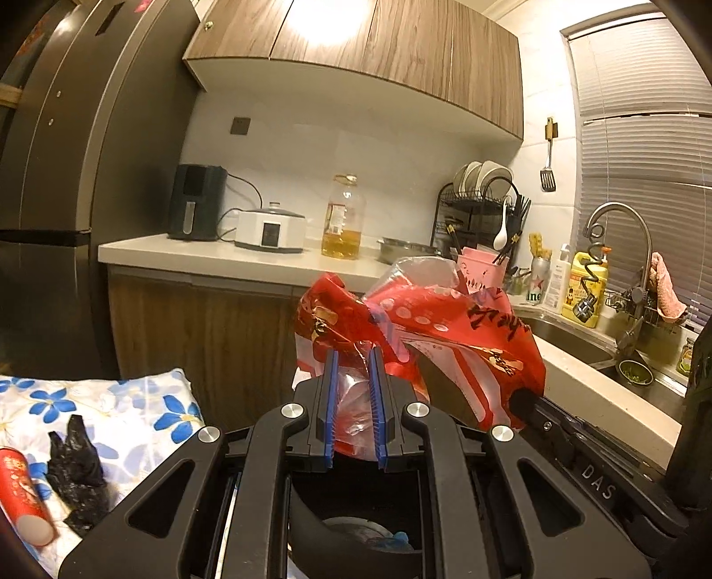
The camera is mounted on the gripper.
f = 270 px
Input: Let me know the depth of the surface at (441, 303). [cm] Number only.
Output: 14.1
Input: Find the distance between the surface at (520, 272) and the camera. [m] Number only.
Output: 0.991
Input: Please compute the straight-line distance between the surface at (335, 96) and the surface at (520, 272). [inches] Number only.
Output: 44.2
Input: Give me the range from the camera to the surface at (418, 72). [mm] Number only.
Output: 820
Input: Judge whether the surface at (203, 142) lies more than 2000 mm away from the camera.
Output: no
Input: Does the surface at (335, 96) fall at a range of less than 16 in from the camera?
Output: no
